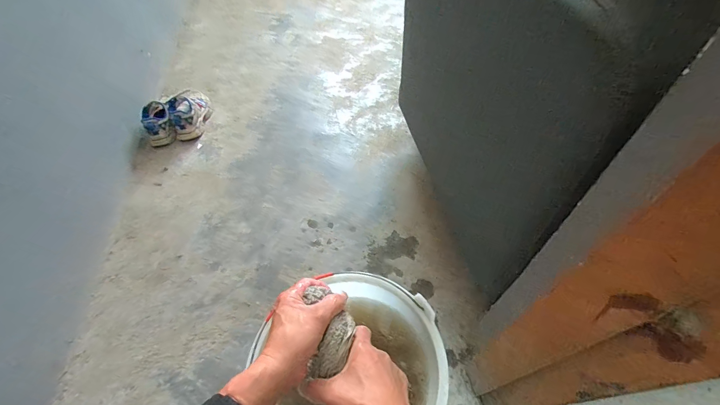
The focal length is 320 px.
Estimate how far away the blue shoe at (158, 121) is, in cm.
108.9
